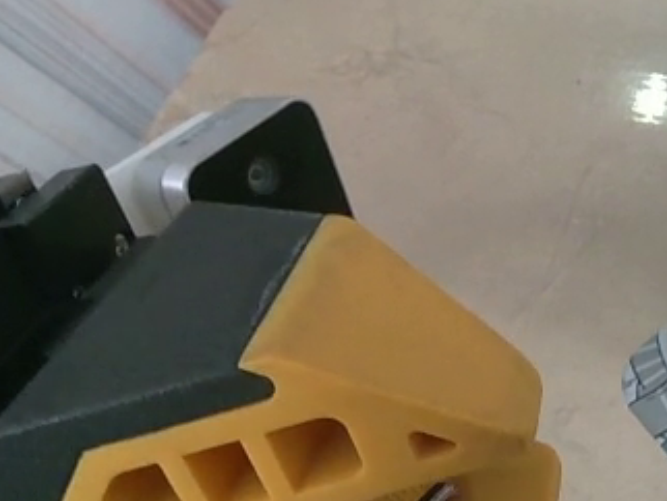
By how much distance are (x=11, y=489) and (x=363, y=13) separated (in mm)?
474

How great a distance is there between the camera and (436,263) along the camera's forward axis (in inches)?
15.89

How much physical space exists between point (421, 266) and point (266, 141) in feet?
0.760

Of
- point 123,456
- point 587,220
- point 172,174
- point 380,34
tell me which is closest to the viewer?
point 123,456

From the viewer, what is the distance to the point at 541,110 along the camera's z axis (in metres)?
0.407

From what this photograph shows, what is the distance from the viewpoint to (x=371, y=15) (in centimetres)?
52.6

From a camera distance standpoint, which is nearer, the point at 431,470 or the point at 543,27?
the point at 431,470

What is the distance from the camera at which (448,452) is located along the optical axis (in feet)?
0.328

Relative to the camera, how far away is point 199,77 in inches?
24.50

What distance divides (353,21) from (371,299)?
456mm

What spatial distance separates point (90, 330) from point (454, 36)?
0.396 m

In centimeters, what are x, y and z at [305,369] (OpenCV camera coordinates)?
(-0.3, 1.4, 9.3)

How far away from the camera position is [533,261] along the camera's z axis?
37.1 cm

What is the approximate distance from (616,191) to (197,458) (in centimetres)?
30.1

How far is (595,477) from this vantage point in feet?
1.021

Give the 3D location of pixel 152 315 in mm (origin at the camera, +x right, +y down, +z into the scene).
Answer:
(-24, 9, 110)

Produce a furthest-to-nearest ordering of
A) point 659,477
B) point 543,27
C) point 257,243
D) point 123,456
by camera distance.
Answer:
point 543,27, point 659,477, point 257,243, point 123,456

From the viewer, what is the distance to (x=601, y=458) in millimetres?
313

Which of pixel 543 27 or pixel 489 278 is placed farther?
pixel 543 27

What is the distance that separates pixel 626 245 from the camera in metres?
0.347

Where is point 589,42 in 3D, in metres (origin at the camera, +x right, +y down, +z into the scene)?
(0.128, -0.104, 0.408)

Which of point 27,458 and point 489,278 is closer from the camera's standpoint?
point 27,458

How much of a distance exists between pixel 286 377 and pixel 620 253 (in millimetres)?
283
